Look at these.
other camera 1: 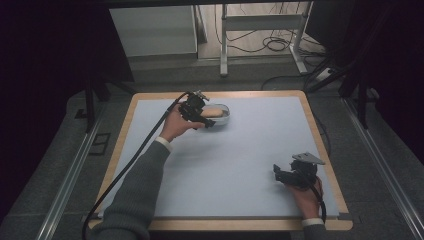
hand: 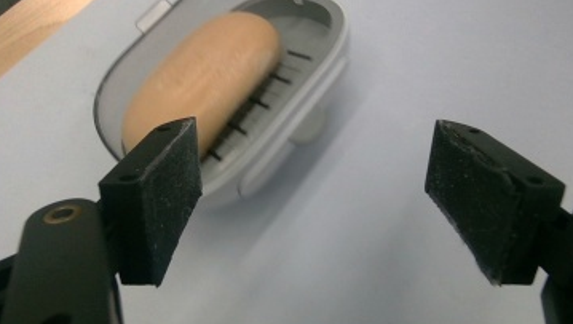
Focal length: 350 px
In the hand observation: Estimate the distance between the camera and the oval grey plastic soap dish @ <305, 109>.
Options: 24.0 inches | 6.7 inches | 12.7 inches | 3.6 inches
6.7 inches
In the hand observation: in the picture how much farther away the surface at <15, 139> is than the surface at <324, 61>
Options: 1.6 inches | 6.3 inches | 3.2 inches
1.6 inches
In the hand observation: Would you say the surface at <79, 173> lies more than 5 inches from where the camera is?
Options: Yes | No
Yes
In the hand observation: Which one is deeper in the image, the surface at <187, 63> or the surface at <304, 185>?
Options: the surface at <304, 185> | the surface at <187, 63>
the surface at <304, 185>
